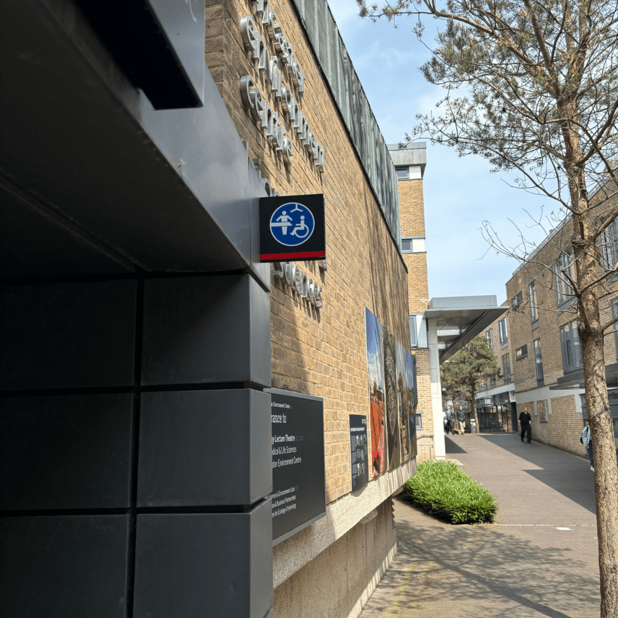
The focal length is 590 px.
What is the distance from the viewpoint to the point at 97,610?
8.63ft

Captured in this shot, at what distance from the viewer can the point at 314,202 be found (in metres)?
3.71

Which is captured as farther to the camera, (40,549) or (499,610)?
(499,610)

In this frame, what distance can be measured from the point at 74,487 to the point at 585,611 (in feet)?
25.8

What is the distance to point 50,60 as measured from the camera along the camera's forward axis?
1.30m

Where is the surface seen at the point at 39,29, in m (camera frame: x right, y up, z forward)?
(-0.56, 0.58, 1.22)

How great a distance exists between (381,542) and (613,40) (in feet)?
28.3

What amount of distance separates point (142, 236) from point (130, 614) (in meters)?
1.70

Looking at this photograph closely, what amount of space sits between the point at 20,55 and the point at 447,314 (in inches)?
903

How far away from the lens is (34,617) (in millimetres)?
2631

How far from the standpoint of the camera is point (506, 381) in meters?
48.5

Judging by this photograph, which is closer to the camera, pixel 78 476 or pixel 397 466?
pixel 78 476

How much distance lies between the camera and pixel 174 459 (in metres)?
2.77

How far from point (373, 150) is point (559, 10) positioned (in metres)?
3.83

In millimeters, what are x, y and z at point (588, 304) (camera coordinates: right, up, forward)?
(3627, 63, 7602)

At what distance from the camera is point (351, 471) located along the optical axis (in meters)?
6.87

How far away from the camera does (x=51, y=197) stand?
6.53 ft

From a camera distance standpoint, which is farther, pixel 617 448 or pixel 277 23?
pixel 617 448

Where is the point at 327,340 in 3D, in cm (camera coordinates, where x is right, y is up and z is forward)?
(19, -33, 614)

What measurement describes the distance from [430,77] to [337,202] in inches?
108

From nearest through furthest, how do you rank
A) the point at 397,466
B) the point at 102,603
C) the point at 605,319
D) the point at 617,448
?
the point at 102,603 < the point at 397,466 < the point at 617,448 < the point at 605,319

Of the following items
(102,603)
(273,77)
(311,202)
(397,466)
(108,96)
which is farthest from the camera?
(397,466)

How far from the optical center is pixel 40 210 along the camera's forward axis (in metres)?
2.12
